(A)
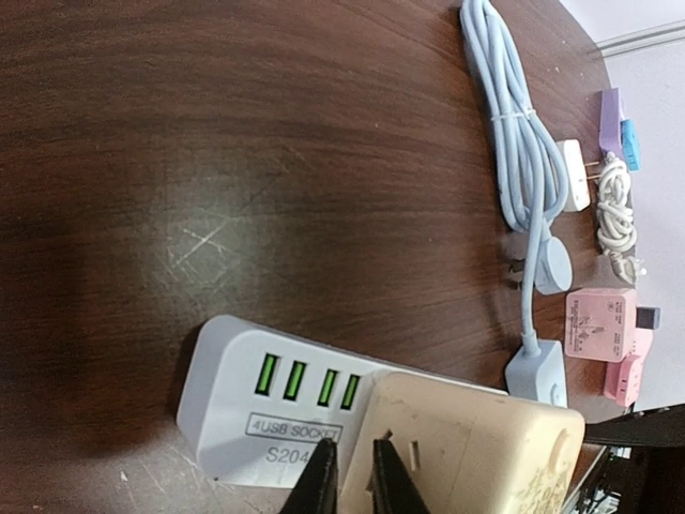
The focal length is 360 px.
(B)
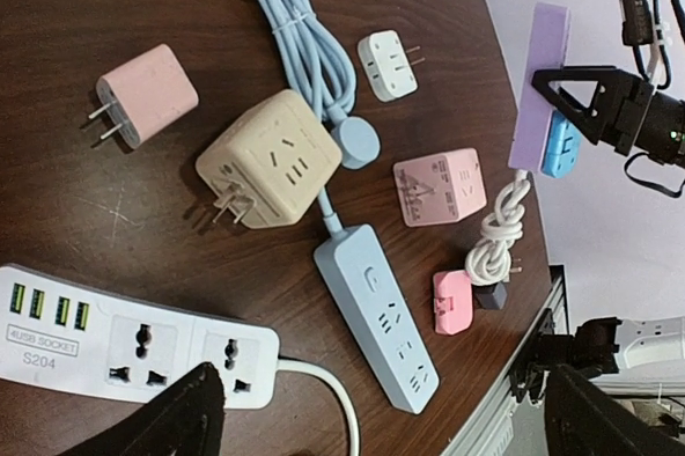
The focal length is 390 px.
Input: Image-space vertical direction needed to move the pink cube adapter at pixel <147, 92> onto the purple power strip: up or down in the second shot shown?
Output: Up.
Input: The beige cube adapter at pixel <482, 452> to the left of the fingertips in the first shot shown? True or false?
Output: False.
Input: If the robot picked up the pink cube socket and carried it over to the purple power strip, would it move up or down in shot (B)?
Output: Up.
